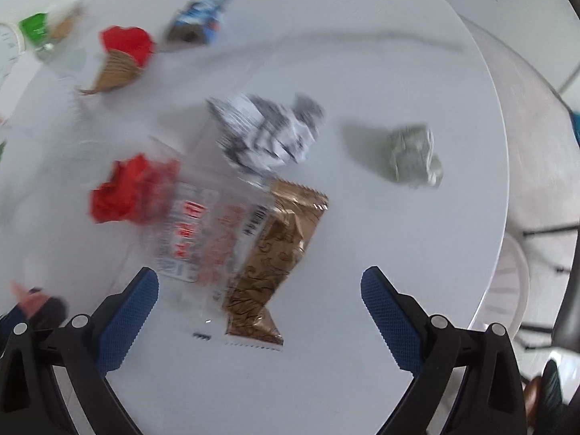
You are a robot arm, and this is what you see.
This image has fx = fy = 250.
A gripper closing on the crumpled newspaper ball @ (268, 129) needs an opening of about 0.053 m.
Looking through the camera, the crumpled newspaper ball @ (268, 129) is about 0.120 m away.
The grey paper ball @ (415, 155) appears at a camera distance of 0.115 m.
